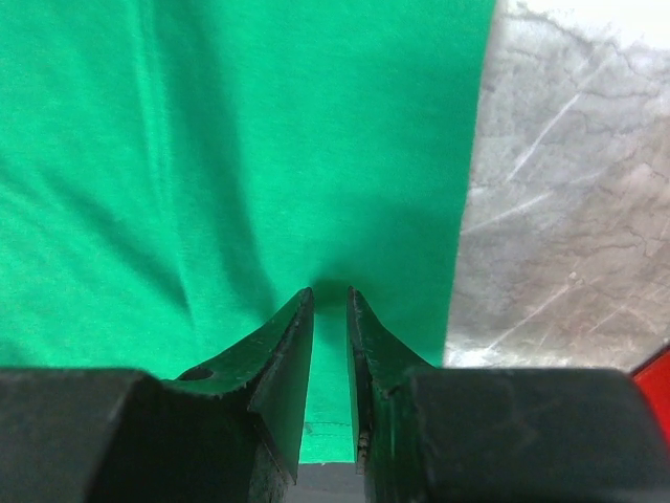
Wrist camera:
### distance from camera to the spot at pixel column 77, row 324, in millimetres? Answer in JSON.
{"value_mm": 168}

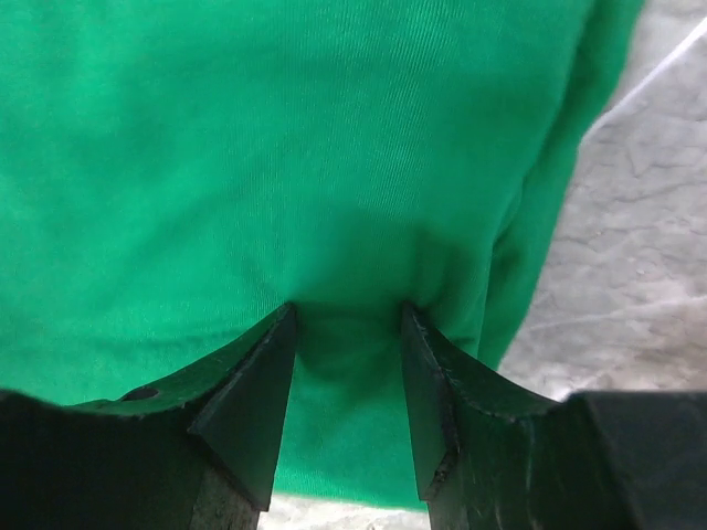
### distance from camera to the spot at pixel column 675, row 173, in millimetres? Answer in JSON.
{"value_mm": 122}

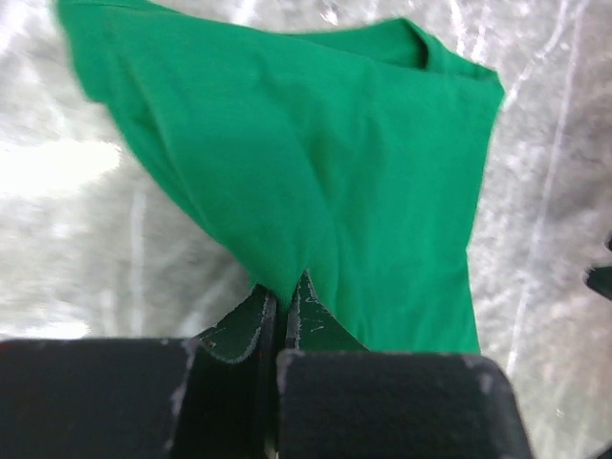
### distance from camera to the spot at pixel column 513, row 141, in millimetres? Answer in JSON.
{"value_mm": 274}

